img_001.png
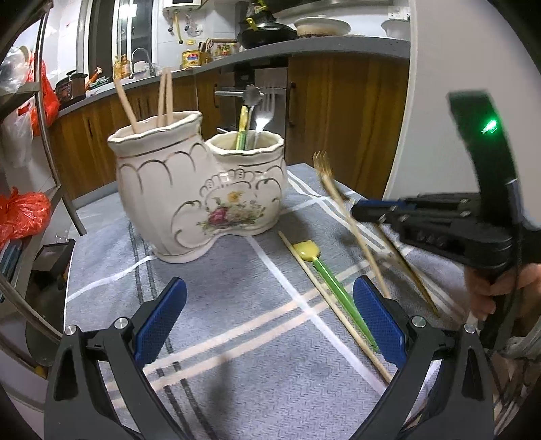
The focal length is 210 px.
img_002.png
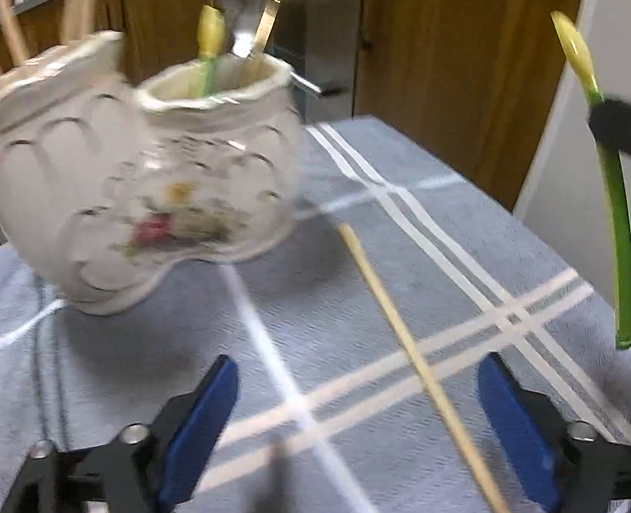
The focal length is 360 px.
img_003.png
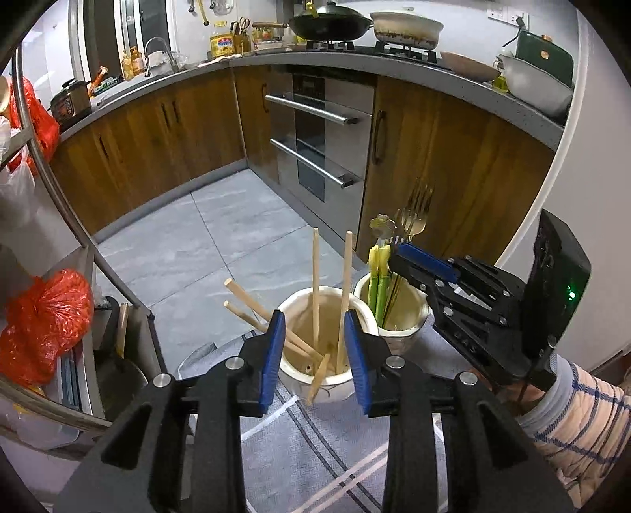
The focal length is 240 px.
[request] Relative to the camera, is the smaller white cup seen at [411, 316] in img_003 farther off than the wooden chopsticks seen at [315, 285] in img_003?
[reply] yes
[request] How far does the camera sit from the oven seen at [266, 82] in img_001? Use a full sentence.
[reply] The camera is separated from the oven seen at [266, 82] in img_001 by 62.8 cm.
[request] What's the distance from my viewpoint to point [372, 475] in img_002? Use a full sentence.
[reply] Measured from the camera, point [372, 475] in img_002 is 12.3 cm away.
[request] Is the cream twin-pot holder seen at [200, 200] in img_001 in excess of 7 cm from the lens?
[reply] yes
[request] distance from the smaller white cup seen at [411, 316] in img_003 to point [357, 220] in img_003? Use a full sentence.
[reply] The 3D distance between the smaller white cup seen at [411, 316] in img_003 and point [357, 220] in img_003 comes to 59.9 cm.
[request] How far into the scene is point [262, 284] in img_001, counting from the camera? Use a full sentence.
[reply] Point [262, 284] in img_001 lies at roughly 18.1 cm from the camera.
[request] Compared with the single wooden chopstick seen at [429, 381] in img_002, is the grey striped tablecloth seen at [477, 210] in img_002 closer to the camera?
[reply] no
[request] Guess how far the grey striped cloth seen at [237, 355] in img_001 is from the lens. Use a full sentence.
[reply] Relative to the camera, the grey striped cloth seen at [237, 355] in img_001 sits at a depth of 12.8 cm.
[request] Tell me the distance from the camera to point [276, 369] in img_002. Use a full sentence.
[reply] By my estimate, point [276, 369] in img_002 is 15.9 cm from the camera.
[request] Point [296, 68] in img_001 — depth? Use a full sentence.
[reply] The z-distance from the camera to point [296, 68] in img_001 is 49.2 cm.
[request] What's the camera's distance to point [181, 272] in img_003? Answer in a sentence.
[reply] The distance between the camera and point [181, 272] in img_003 comes out to 102.1 cm.
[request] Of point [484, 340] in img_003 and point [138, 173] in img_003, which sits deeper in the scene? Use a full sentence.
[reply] Of the two, point [484, 340] in img_003 and point [138, 173] in img_003, the farther is point [138, 173] in img_003.
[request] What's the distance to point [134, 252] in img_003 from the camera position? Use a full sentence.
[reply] From the lens, point [134, 252] in img_003 is about 110.8 cm away.
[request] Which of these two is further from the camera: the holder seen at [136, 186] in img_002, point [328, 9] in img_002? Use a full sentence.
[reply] Out of the holder seen at [136, 186] in img_002 and point [328, 9] in img_002, the one further from the camera is point [328, 9] in img_002.
